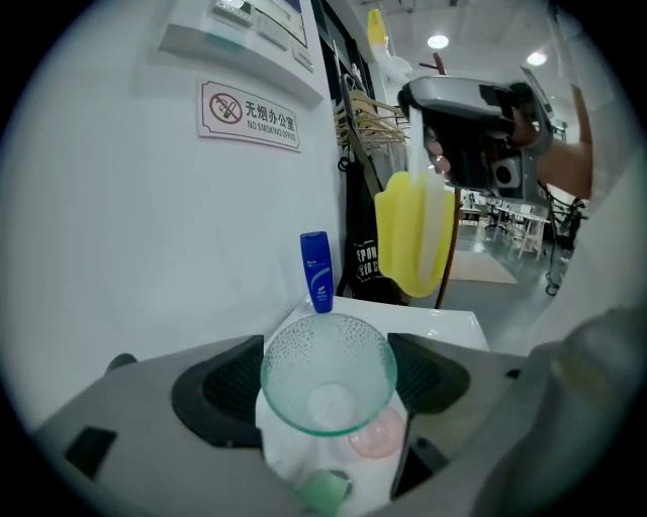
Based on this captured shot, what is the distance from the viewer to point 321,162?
1.390ft

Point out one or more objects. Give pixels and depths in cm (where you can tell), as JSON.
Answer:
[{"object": "brush", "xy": [413, 243], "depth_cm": 9.3}, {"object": "clear greenish glass cup", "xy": [329, 375]}]

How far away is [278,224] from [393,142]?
1.03 metres

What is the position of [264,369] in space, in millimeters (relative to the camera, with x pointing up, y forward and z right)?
(-57, 64, -31)

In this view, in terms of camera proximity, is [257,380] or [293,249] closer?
[257,380]

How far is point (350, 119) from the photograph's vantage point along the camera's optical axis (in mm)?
411

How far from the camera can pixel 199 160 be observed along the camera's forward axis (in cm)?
15.7

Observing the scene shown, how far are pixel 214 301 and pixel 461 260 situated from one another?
8.859ft

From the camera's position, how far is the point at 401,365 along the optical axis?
2.49 inches

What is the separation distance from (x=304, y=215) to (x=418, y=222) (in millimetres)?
327

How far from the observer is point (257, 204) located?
10.22 inches

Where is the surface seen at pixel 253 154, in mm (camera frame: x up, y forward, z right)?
(193, 236, -133)

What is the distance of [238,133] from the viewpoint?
0.649 feet

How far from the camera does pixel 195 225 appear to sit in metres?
0.17

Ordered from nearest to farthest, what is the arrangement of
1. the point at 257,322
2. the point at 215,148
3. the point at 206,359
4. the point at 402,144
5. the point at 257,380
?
the point at 206,359, the point at 257,380, the point at 215,148, the point at 257,322, the point at 402,144

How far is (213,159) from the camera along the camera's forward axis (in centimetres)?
17.5

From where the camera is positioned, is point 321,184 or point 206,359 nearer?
point 206,359

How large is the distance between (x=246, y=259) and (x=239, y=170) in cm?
15.5
